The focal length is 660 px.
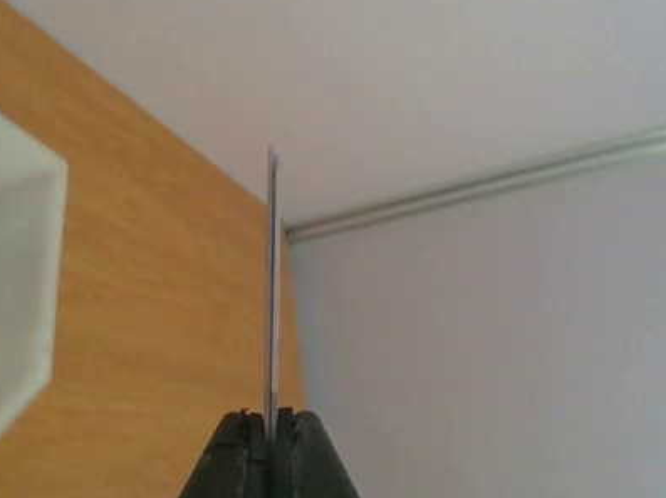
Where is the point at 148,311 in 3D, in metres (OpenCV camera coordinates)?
(-0.172, 0.057, 0.600)

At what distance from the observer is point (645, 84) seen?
0.781 meters

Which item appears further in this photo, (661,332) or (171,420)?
(661,332)

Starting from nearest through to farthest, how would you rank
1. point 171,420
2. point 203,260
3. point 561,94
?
point 171,420 → point 203,260 → point 561,94

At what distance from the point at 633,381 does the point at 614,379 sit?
0.066 feet

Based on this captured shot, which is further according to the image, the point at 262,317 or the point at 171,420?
the point at 262,317

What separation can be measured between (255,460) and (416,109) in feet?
2.361

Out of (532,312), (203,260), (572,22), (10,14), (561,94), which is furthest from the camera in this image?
(532,312)

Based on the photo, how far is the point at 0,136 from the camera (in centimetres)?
35.7

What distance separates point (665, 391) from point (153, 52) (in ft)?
2.332

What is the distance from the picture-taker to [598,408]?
0.858 m

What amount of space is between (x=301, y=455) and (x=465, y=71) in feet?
2.217

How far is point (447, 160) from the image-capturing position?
2.970 feet

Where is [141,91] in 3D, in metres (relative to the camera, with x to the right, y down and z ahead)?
(-0.196, -0.162, 0.649)

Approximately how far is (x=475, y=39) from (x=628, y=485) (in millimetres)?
555

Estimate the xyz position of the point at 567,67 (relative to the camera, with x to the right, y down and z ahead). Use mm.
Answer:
(251, -196, 725)

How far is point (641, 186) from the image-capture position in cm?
90.9

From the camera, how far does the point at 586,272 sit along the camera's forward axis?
2.968 ft

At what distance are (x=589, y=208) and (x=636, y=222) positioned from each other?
0.059 metres

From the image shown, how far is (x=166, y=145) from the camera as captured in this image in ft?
2.313

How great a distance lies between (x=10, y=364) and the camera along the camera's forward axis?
347mm

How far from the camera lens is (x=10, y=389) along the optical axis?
34.2cm

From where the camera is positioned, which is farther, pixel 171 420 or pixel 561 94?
pixel 561 94
